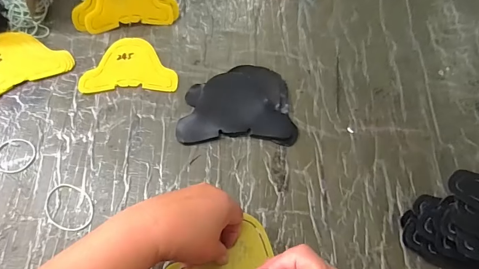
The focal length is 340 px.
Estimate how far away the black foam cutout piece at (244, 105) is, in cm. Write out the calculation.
Edge pixels: (175, 129), (298, 131)
Physical size ~ 16.3 cm
Apparent size = sqrt((298 - 175)**2 + (131 - 129)**2) = 123 px
Depth = focal length * physical size / apparent size = 340 * 16.3 / 123 = 45.1 cm
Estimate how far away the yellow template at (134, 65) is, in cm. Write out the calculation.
Edge pixels: (78, 80), (178, 78)
Physical size ~ 13.8 cm
Apparent size = sqrt((178 - 78)**2 + (80 - 78)**2) = 100 px
Depth = focal length * physical size / apparent size = 340 * 13.8 / 100 = 46.9 cm
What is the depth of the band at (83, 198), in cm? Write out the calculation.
Edge pixels: (43, 207), (94, 207)
Physical size ~ 5.7 cm
Apparent size = 94 - 43 = 51 px
Depth = focal length * physical size / apparent size = 340 * 5.7 / 51 = 38.0 cm
